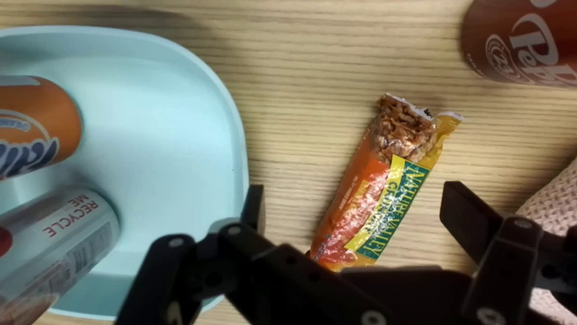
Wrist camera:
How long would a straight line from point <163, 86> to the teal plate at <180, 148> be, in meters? I'd say 0.041 m.
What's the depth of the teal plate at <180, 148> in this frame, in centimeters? Close to 22.2 cm.
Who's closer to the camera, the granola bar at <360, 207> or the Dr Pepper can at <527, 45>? Looks like the Dr Pepper can.
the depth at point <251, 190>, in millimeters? Roughly 148 mm.
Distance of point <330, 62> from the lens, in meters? Close to 0.202 m.
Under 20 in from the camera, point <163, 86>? yep
